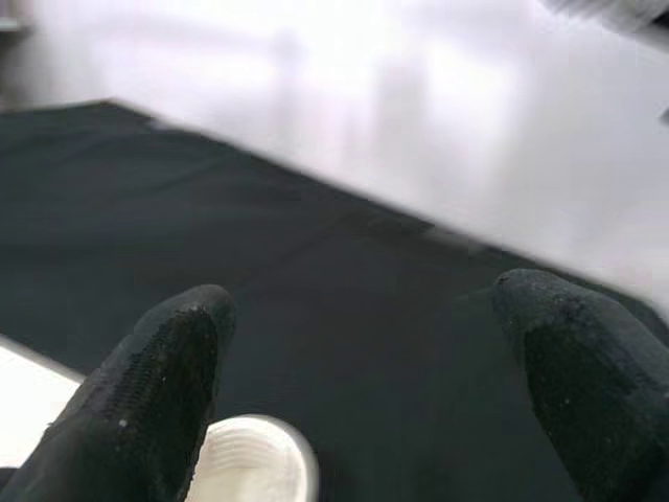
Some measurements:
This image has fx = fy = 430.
[INFO] depth excess of the spot at pixel column 320, row 98 over the small round white threaded cap at column 252, row 460: 0.353 metres
[INFO] the spot at pixel column 587, row 408 or the spot at pixel column 364, row 108 farther away: The spot at pixel column 364, row 108
[INFO] how much farther the spot at pixel column 463, row 222 is than the spot at pixel column 201, row 334: 0.404 metres
[INFO] the spot at pixel column 567, row 370 depth estimate: 0.073 metres
[INFO] the spot at pixel column 563, row 397 depth estimate: 0.074 metres
[INFO] the spot at pixel column 587, row 408 → the small round white threaded cap at column 252, row 460 length: 0.176 metres
